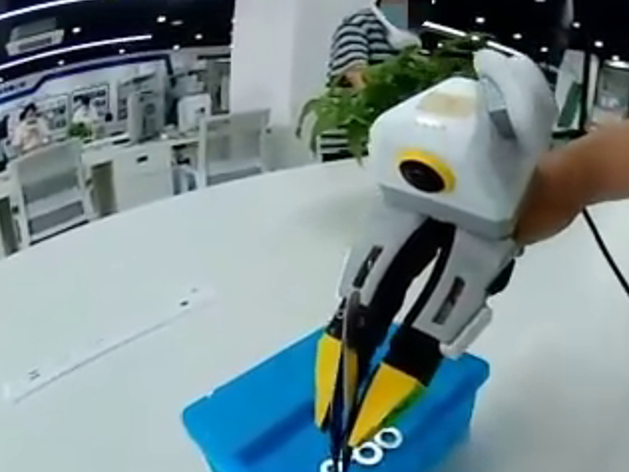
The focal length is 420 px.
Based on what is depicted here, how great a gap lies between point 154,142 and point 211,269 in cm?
224.9

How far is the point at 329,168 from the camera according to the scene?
1.28 m

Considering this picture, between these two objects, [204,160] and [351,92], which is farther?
[204,160]

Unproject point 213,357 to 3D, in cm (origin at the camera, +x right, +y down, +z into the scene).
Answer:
(-9.8, 10.6, 37.4)

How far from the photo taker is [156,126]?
318.1 cm

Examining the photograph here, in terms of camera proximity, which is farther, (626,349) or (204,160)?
(204,160)

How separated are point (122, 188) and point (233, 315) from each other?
91.24 inches

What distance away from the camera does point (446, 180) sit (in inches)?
6.87

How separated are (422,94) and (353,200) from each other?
0.70m

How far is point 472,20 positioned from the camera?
15.944ft

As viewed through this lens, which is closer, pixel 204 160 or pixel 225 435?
pixel 225 435

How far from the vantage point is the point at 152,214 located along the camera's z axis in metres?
0.91

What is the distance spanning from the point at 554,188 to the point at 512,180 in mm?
59

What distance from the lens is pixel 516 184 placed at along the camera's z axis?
0.18 metres

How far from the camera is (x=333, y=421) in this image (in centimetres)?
20.0

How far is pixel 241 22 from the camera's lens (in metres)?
3.49

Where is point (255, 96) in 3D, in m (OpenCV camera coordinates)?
(-0.558, -1.191, 3.473)
